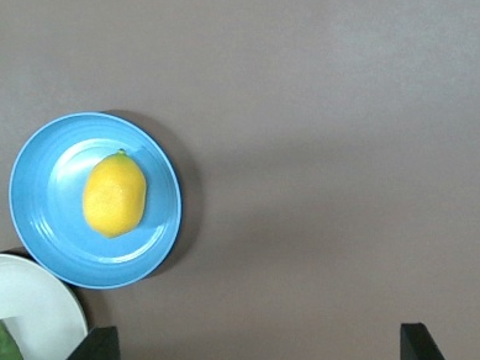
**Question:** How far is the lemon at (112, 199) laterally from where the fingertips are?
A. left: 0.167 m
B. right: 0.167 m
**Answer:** A.

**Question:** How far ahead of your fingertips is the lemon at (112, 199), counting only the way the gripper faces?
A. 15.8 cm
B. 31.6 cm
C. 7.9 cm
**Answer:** B.

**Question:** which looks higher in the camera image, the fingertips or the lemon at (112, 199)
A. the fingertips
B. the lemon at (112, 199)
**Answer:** B.

